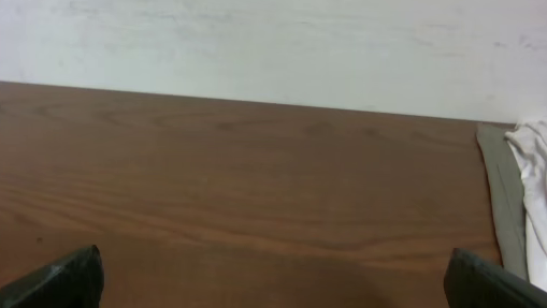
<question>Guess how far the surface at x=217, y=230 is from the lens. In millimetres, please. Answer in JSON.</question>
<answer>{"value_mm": 345}</answer>
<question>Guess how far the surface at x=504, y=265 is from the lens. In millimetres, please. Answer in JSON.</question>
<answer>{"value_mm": 315}</answer>
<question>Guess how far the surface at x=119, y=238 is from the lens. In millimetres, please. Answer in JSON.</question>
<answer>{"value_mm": 330}</answer>
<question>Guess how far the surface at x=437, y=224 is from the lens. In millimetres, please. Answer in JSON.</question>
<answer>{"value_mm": 363}</answer>
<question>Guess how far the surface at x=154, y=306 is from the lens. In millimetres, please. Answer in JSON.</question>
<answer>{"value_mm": 272}</answer>
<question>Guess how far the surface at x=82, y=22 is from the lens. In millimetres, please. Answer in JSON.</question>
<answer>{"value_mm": 590}</answer>
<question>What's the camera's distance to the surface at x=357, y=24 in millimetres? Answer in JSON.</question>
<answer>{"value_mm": 536}</answer>
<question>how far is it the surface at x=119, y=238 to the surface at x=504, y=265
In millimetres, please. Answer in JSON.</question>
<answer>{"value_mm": 355}</answer>
